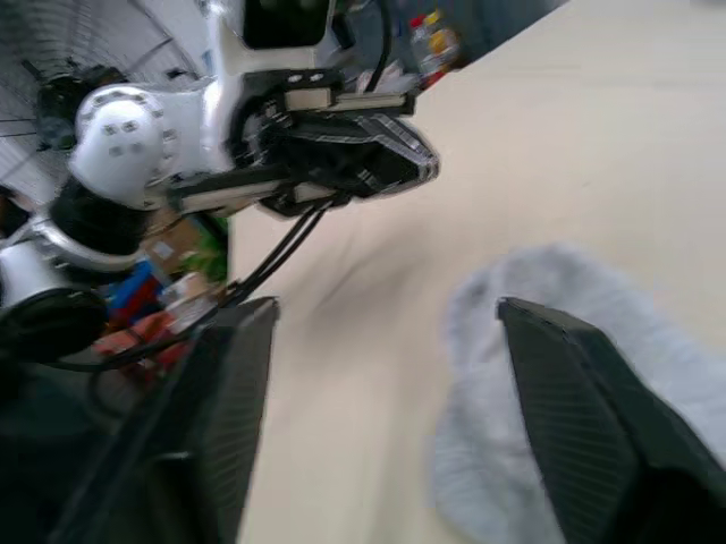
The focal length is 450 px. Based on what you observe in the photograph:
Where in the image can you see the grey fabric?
(488, 436)

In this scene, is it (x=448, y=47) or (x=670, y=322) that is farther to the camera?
(x=448, y=47)

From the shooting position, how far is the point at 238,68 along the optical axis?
0.683 feet

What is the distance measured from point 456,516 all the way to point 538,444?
0.097 meters

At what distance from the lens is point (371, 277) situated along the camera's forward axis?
33.4cm

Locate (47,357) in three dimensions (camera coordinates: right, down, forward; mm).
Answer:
(-207, 58, 290)

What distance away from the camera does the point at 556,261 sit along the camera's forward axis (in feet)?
0.754

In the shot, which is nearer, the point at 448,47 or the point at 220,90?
the point at 220,90

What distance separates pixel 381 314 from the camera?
28.8 cm

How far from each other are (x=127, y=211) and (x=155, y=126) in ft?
0.201

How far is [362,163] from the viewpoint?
0.188 meters

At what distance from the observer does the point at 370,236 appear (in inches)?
15.11

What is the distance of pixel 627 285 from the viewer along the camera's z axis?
0.200m

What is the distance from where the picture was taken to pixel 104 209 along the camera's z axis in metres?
0.268

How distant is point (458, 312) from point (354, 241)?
0.165 m

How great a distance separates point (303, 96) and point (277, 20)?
0.111ft

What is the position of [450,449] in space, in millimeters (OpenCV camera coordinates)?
(36, 74, 184)

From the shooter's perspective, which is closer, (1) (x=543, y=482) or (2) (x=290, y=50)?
(1) (x=543, y=482)
